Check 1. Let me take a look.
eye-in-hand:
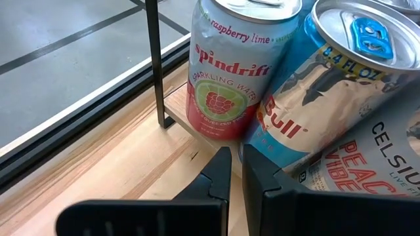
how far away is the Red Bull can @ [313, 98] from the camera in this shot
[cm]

Looks like 10.0 centimetres.

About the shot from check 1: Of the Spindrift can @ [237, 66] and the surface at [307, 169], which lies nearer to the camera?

Pretty sure it's the Spindrift can @ [237, 66].

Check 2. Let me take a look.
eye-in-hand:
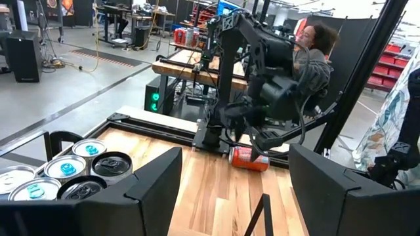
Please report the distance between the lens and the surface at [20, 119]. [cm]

Looks like 213.4 centimetres.

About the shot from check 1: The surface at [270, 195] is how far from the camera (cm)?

Around 6.0 centimetres.

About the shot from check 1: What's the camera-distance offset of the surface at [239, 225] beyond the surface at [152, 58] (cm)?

Around 3.5 centimetres, I think.

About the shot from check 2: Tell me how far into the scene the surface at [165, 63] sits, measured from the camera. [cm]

I'd say 181.0 centimetres.

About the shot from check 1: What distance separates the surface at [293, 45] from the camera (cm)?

10.9 centimetres.

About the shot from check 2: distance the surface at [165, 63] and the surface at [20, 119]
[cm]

They're about 165.1 centimetres apart.

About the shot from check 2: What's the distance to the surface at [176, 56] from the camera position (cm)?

It's roughly 204.8 centimetres from the lens.

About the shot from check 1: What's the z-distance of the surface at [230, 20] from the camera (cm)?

10.8 centimetres.

